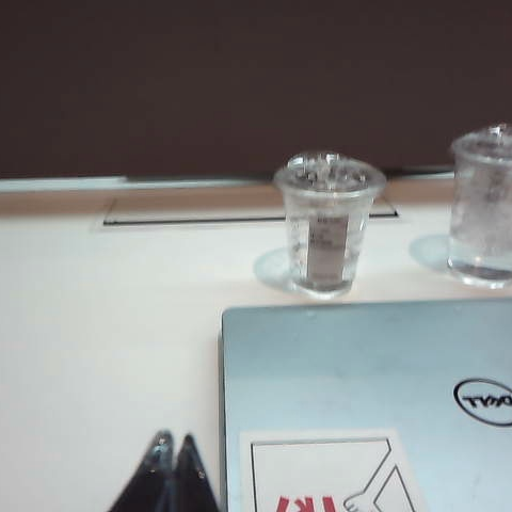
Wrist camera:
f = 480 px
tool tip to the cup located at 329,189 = 335mm
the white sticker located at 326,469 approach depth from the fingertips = 109mm
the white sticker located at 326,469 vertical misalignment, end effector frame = down: 148mm
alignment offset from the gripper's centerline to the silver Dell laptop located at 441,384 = right: 149mm; down: 146mm
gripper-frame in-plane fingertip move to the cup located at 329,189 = right: 94mm; down: 66mm
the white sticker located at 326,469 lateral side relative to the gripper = right
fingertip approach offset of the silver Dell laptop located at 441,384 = 173mm
